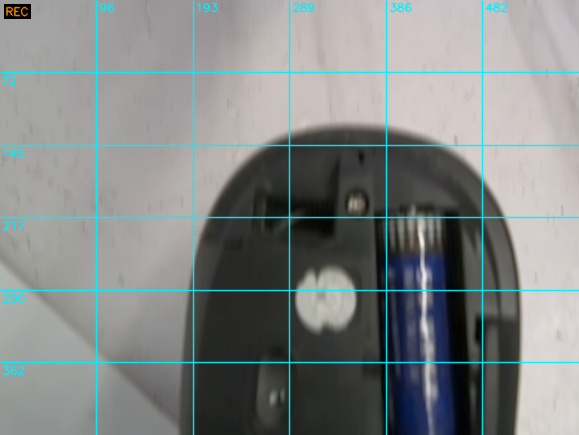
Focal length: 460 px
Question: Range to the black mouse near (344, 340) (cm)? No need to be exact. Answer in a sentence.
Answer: The z-distance from the camera to the black mouse near (344, 340) is 8 centimeters.

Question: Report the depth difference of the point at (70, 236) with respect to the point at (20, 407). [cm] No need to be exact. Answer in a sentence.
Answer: The extra depth of the point at (70, 236) over the point at (20, 407) is 4 centimeters.

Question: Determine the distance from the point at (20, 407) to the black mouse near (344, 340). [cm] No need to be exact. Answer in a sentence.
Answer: distance from the point at (20, 407) to the black mouse near (344, 340) is roughly 17 centimeters

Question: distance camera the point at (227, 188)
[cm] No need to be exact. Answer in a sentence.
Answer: From the lens, the point at (227, 188) is about 9 centimeters away.

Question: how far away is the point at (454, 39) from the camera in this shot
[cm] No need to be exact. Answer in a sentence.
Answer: The point at (454, 39) is at a depth of 25 centimeters.

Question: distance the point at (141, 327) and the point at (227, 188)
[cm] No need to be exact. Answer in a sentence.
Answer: The segment joining the point at (141, 327) and the point at (227, 188) has a length of 14 centimeters.

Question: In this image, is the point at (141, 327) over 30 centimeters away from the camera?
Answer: No.

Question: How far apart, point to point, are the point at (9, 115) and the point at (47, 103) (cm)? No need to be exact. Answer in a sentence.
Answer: Between the point at (9, 115) and the point at (47, 103), the distance is 2 centimeters.

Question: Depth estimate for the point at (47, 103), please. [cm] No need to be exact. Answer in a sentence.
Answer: The point at (47, 103) is at a depth of 26 centimeters.

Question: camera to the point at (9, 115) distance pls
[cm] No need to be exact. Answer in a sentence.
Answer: In camera coordinates, the point at (9, 115) has a depth of 26 centimeters.

